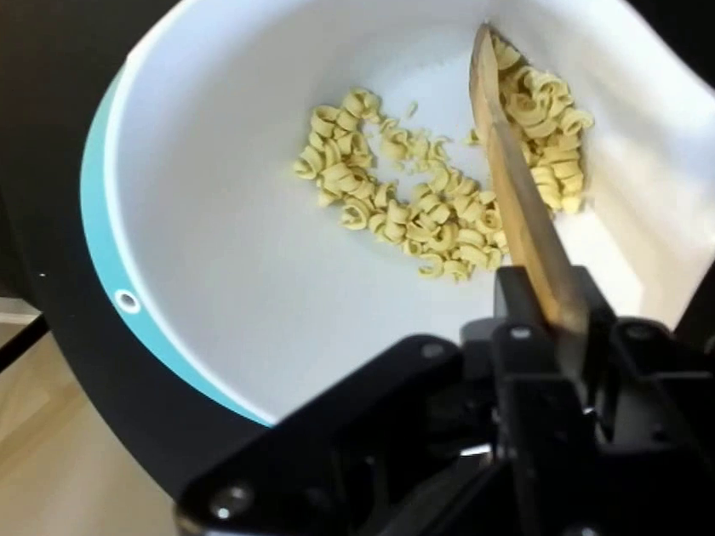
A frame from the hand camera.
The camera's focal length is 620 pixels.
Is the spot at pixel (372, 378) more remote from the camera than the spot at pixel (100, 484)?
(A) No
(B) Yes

A

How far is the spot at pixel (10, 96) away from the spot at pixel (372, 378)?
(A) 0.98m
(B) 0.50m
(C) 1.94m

B

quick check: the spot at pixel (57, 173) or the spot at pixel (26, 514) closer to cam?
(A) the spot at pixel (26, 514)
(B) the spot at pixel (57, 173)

B

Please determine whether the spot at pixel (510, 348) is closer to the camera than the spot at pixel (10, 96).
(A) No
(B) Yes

B

